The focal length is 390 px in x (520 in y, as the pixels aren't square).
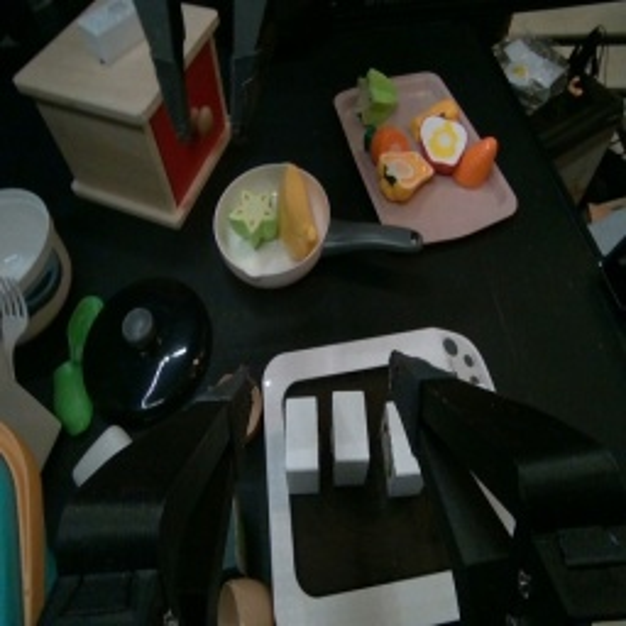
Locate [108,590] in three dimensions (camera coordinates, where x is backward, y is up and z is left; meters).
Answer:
(-0.068, -0.037, 0.037)

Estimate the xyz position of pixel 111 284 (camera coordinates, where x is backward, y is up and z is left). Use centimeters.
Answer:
(-38.4, 2.4, 20.5)

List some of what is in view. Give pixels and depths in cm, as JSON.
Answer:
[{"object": "white plastic tray", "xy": [282, 529], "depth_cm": 24.8}]

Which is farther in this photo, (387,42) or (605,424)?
(387,42)

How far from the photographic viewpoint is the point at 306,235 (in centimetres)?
36.0

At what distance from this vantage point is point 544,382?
0.315 meters

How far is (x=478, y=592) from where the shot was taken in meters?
0.099

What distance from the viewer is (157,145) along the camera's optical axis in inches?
14.44

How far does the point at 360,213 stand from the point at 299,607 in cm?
28.8

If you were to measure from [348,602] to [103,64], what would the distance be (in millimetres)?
414

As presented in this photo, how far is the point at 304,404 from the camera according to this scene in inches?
9.87

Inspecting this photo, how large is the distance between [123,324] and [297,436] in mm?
179

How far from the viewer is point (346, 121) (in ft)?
1.560

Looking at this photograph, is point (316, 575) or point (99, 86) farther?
point (99, 86)

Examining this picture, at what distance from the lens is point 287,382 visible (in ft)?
0.971

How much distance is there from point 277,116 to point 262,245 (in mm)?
172

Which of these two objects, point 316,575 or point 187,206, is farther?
point 187,206

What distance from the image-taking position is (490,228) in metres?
0.391
